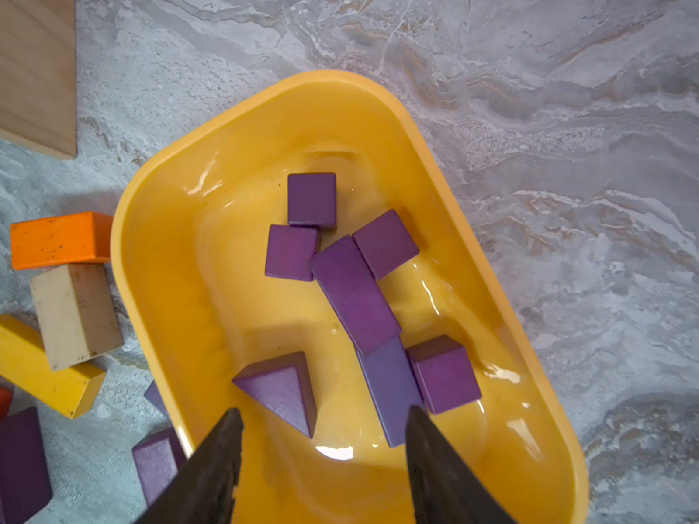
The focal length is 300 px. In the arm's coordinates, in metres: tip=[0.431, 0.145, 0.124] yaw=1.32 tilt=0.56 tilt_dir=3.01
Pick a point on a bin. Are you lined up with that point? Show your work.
Bin: at (172, 294)
Where the gripper would land: (331, 352)
Error right in the image ~ -0.093 m
Error up in the image ~ 0.036 m
Image right, in the arm's axes = (cos(yaw), sin(yaw)) = (cos(1.32), sin(1.32)) = (0.248, 0.969)
Image up, in the arm's axes = (-sin(yaw), cos(yaw)) = (-0.969, 0.248)
Move = error right * image right + error up * image up = -0.093 * (0.248, 0.969) + 0.036 * (-0.969, 0.248) = (-0.058, -0.081) m
Goal = tip + move = (0.431, 0.145) + (-0.058, -0.081) = (0.373, 0.064) m
Length of the move = sqrt((-0.058)**2 + (-0.081)**2) = 0.100 m
Lined up (within 0.02 m)? 0.100 >= 0.02, so no
